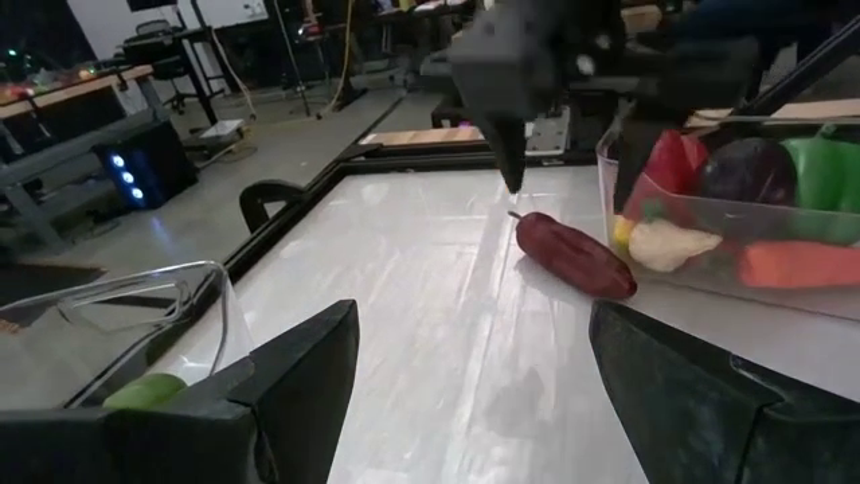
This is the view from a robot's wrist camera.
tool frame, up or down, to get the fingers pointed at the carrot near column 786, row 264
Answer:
Down
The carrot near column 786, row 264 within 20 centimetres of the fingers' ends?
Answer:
No
